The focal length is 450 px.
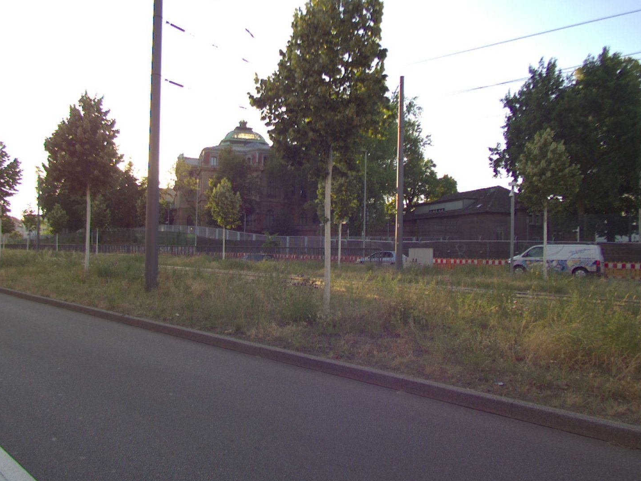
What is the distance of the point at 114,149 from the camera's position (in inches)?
611

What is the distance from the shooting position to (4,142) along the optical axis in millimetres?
20235

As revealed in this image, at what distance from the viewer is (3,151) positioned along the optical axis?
20.0m

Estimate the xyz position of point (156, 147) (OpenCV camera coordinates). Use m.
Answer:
(-4.37, -2.41, 11.51)

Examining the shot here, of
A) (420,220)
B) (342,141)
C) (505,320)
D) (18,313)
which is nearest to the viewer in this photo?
(342,141)

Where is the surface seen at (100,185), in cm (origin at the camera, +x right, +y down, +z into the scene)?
(-735, -179, 1426)

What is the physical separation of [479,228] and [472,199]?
243 inches

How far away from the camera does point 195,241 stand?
54751 mm

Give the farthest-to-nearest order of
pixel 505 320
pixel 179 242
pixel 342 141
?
1. pixel 179 242
2. pixel 505 320
3. pixel 342 141

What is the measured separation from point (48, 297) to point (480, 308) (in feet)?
32.1

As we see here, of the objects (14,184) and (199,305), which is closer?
(199,305)

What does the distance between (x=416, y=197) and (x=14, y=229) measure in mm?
64289

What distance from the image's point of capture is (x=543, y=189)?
1837 cm

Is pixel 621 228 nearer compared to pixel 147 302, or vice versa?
pixel 147 302

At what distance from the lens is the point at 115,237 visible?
71.3m

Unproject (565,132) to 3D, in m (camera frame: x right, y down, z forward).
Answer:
(17.05, -7.37, 33.02)

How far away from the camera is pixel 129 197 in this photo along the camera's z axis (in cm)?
6853

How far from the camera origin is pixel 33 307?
936 cm

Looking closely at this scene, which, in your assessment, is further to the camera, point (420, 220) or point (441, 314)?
point (420, 220)

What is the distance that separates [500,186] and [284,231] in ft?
105

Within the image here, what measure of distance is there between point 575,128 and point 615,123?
5.98 metres

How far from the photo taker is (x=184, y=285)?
448 inches

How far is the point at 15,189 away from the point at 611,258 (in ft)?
100
